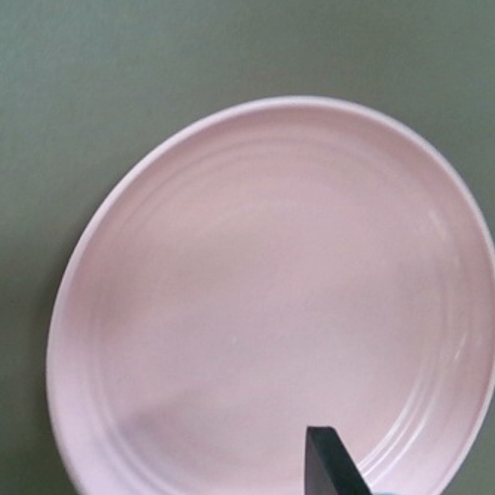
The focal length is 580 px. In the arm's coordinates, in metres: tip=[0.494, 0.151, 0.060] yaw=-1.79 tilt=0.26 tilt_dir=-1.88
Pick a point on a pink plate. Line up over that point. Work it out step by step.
Pink plate: at (285, 271)
Spot straight below the gripper: (105, 364)
Offset right in the picture ~ 0.079 m
Offset up in the picture ~ 0.031 m
Picture right, in the arm's axes = (cos(yaw), sin(yaw)) = (cos(-1.79), sin(-1.79)) = (-0.217, -0.976)
Picture up, in the arm's axes = (-sin(yaw), cos(yaw)) = (0.976, -0.217)
Move = offset right * picture right + offset up * picture up = 0.079 * (-0.217, -0.976) + 0.031 * (0.976, -0.217) = (0.013, -0.084) m
New position = tip + move = (0.494, 0.151) + (0.013, -0.084) = (0.507, 0.067) m
Distance to move = sqrt(0.013**2 + (-0.084)**2) = 0.085 m
Already lined up (within 0.02 m)? 0.085 >= 0.02, so no
